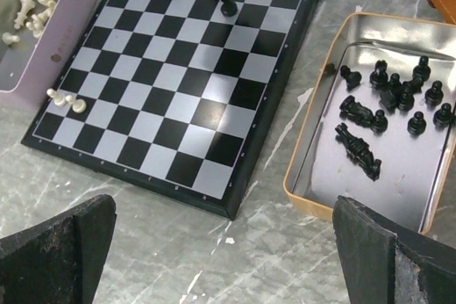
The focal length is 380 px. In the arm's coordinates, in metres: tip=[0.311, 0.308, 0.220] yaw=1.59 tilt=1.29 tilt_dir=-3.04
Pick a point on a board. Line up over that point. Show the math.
Board: at (177, 70)
Going straight down, the gripper lands at: (291, 272)
Error right in the image ≈ -0.115 m
Error up in the image ≈ 0.218 m
Image right, in the arm's axes = (cos(yaw), sin(yaw)) = (cos(1.59), sin(1.59)) = (-0.019, 1.000)
Image up, in the arm's axes = (-sin(yaw), cos(yaw)) = (-1.000, -0.019)
Move = error right × image right + error up × image up = -0.115 × (-0.019, 1.000) + 0.218 × (-1.000, -0.019) = (-0.216, -0.119) m
New position = tip + move = (0.311, 0.308) + (-0.216, -0.119) = (0.095, 0.189) m
Distance to move = √((-0.216)² + (-0.119)²) = 0.247 m
Already lined up (within 0.02 m)? 0.247 ≥ 0.02, so no
